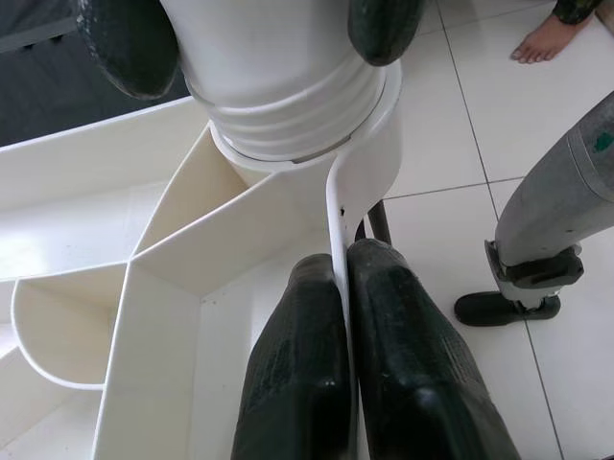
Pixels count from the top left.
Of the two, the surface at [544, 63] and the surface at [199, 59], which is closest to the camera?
surface at [199, 59]

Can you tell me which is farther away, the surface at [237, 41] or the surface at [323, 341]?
surface at [237, 41]

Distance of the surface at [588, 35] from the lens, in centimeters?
91.9

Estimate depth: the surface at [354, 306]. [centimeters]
7.2

